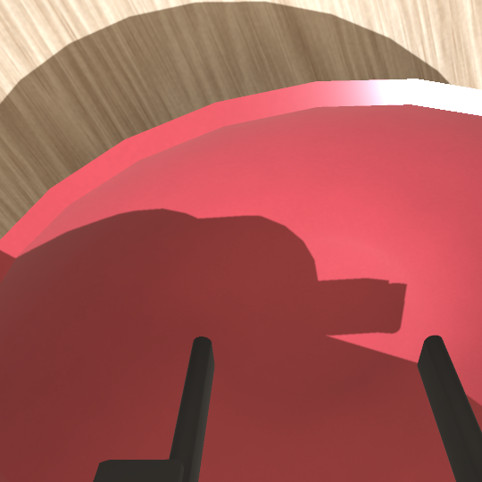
How much farther forward along the tool axis is the bowl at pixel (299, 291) than the fingertips?
Answer: 11 mm.
How much farther forward along the tool axis is the spot at pixel (130, 75) than the fingertips?
Answer: 15 mm.
How much farther forward along the tool axis is the spot at pixel (210, 20) than the fingertips?
Answer: 17 mm.
